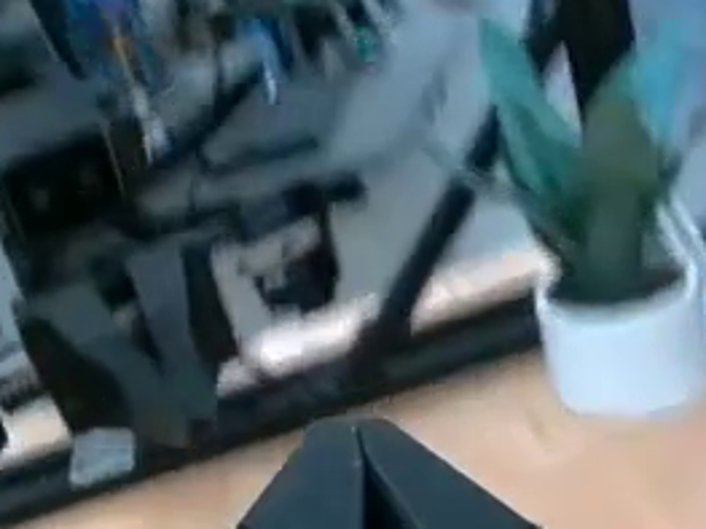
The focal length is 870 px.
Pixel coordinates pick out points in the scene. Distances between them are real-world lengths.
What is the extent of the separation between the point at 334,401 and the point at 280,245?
299 mm

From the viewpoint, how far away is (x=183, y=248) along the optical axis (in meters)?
0.32

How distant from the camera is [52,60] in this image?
13.11 inches

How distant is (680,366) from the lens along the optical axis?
52.8 centimetres

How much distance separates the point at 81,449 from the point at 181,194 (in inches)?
15.27

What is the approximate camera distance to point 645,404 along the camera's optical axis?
1.741 ft

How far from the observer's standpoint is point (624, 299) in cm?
53.8

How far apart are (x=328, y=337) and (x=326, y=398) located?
103mm

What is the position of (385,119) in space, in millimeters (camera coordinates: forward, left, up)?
(1107, -37, 181)

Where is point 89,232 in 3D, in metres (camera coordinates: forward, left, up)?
(0.321, 0.100, 0.012)

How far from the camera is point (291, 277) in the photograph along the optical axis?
0.36m

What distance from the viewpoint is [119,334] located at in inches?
11.38

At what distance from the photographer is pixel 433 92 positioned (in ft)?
3.93

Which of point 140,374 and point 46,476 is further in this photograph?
point 46,476

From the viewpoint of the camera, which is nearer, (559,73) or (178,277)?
(178,277)

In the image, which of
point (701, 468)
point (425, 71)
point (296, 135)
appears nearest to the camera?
point (701, 468)

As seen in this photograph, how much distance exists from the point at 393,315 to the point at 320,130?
542 mm

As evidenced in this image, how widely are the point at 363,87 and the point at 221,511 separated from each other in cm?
85.9

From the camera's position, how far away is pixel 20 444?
2.288 ft

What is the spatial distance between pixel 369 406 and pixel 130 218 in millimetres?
342

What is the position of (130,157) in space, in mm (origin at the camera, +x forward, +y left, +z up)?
(320, 84, 40)

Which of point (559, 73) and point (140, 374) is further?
point (559, 73)

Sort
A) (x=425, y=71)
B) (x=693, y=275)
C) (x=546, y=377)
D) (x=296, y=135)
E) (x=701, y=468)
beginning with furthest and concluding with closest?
(x=425, y=71)
(x=296, y=135)
(x=546, y=377)
(x=693, y=275)
(x=701, y=468)
